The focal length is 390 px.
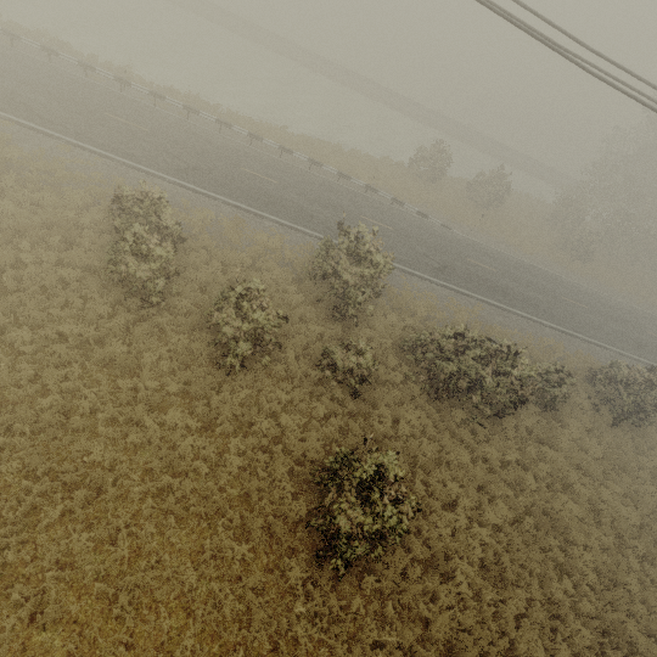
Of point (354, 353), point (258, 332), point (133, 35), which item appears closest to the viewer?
point (258, 332)

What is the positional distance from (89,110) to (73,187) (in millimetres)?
7010

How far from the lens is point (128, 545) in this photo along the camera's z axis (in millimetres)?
8547

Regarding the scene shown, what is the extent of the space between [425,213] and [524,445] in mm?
16634

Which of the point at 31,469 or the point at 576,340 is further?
the point at 576,340

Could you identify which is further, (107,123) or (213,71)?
(213,71)

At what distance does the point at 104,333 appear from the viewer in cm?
1160

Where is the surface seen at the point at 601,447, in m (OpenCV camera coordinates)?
(11.90, 5.21, 17.79)

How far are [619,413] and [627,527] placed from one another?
716 cm

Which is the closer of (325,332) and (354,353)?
(354,353)

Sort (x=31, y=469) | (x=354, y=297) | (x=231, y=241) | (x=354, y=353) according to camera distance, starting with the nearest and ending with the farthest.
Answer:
(x=31, y=469) < (x=354, y=353) < (x=354, y=297) < (x=231, y=241)

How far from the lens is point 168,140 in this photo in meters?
20.6

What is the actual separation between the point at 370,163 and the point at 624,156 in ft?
84.1

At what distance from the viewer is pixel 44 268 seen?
40.1 feet

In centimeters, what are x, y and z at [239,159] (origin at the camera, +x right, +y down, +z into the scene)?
(-524, -972, 2226)

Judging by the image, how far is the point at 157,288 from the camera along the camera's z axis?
12.2 metres

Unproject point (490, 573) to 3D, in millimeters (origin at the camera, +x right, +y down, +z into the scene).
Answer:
(4555, 6949, 11280)

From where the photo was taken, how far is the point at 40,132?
17.0m
